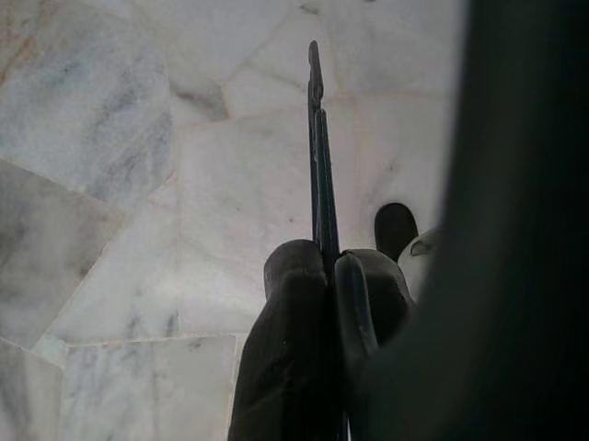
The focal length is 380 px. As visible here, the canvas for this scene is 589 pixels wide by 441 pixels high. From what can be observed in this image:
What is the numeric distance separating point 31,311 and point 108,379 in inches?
7.66

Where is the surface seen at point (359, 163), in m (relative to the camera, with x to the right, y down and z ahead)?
(0.107, -0.099, 0.650)

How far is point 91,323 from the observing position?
705mm

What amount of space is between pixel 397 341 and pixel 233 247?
0.62 m

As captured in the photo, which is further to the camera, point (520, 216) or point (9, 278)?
point (9, 278)

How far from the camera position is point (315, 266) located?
89 millimetres

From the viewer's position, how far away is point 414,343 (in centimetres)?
7.4

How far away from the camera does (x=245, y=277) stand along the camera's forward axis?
0.68 meters

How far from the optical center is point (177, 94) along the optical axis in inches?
26.13

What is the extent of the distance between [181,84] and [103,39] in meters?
0.16

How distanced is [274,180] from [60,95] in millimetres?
424

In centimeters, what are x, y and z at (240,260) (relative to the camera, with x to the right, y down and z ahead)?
(-10.4, 7.2, 68.0)

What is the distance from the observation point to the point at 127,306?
2.290ft

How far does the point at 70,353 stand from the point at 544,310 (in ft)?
2.75

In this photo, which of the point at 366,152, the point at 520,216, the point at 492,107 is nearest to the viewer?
the point at 520,216

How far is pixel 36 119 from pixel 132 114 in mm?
184

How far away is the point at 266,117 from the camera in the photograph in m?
0.66

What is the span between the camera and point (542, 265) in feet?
0.23

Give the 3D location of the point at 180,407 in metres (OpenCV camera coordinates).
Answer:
(-0.223, 0.355, 0.709)

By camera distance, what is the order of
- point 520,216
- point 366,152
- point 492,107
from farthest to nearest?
point 366,152 → point 492,107 → point 520,216

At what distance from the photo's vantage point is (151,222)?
2.242 ft

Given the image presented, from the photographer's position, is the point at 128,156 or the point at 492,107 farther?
the point at 128,156

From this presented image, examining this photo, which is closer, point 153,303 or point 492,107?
point 492,107
